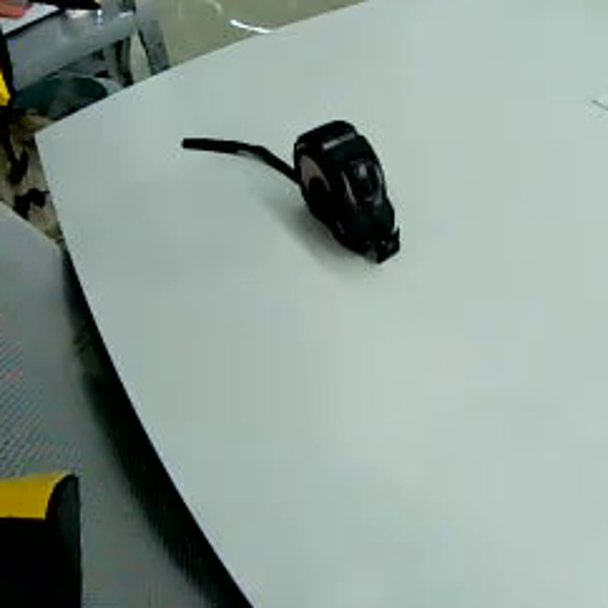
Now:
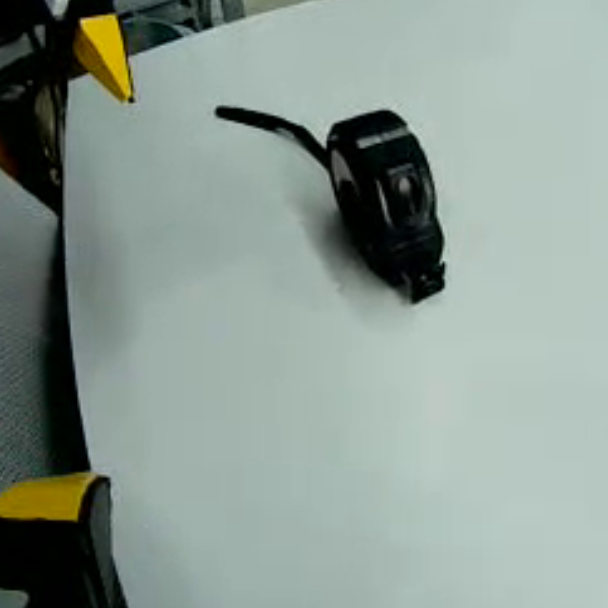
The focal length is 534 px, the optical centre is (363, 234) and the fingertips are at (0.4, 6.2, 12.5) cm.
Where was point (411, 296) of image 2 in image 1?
[376, 258]
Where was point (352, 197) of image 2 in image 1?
[322, 189]
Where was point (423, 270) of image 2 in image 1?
[382, 236]
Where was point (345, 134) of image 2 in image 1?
[310, 141]
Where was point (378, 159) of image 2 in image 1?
[340, 156]
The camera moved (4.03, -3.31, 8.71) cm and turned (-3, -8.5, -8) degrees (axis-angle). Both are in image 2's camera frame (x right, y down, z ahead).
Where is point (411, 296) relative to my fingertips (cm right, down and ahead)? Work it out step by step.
In image 1: (376, 258)
Lens distortion: small
Without the rotation = (376, 258) rotated by (3, 8.5, 8) degrees = (454, 237)
Shift in y = 237 - 296 = -59 px
Pixels from centre = 237 - 234 = 3 px
Depth = (focal length * move down - pixels from centre * move ahead) / shift = (534 * (-3.31) - 3 * 8.71) / (-59) = (-1767.54 - 26.13) / (-59) = -1793.67 / (-59) = 30.4 cm
Right of the camera = (x - centre x) * depth / focal length = (411 - 363) * 30.4 / 534 = 2.7 cm
Down from the camera = (y - centre y) * depth / focal length = (296 - 234) * 30.4 / 534 = 3.5 cm
From the fingertips = (right, down, depth) - fingertips = (2.7, 3.5, 30.4) - (0.4, 6.2, 12.5) = (2.3, -2.7, 17.9) cm
If I closed now, would that point be between the fingertips? no
